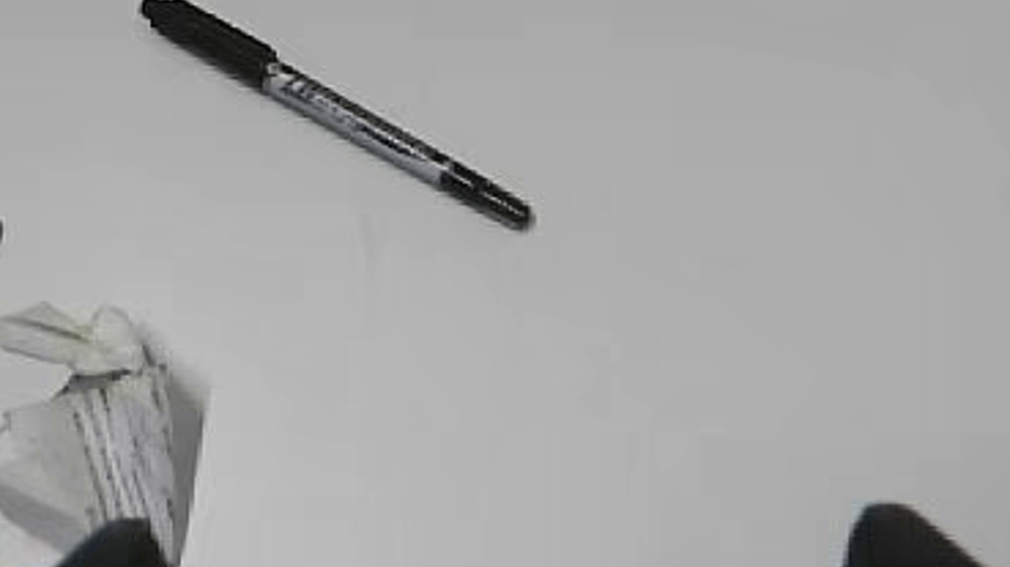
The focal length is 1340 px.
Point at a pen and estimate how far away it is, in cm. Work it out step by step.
Location: (198, 31)
Edge pixels: (146, 1), (532, 220)
Size in the image = √((532 − 146)² + (220 − 1)²) = 444 px
Real size ≈ 13.9 cm
Distance = focal length × real size ÷ size in the image = 1340 × 13.9 ÷ 444 = 42.0 cm
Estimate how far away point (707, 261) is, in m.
0.387
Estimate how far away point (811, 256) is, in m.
0.389
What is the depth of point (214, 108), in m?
0.407
